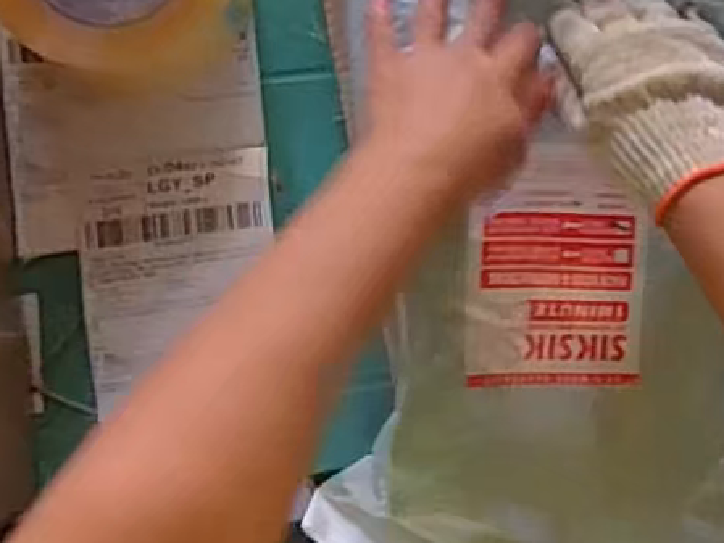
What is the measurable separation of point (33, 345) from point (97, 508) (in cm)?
26.5

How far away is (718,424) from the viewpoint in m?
0.466

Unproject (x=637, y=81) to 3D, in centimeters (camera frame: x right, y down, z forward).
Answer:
(12.1, -8.4, 38.2)

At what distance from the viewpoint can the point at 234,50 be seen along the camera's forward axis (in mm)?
521

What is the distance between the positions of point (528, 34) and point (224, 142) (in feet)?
0.582

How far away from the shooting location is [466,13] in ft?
1.485

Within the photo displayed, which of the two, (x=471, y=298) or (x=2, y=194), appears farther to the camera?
(x=2, y=194)

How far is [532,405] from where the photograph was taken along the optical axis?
46.9 centimetres

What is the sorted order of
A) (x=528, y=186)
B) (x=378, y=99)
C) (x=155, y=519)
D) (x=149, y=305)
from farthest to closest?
1. (x=149, y=305)
2. (x=528, y=186)
3. (x=378, y=99)
4. (x=155, y=519)

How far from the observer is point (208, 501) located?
28.3 centimetres

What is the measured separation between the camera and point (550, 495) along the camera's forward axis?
18.44 inches

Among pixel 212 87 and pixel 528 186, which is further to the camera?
pixel 212 87

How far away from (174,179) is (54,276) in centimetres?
8.2

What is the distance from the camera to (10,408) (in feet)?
1.621

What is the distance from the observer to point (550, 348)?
473 mm

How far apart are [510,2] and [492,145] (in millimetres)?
125

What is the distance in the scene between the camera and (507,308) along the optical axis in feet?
1.539

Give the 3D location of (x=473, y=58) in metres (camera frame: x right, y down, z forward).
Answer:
(0.053, -0.101, 0.421)

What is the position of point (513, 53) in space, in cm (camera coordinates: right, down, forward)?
(7.4, -10.7, 43.4)

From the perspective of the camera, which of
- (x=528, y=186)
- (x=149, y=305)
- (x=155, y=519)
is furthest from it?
(x=149, y=305)

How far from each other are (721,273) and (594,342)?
0.450 feet

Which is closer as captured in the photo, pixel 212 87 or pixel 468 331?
pixel 468 331

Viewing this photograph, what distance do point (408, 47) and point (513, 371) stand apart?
0.573 ft
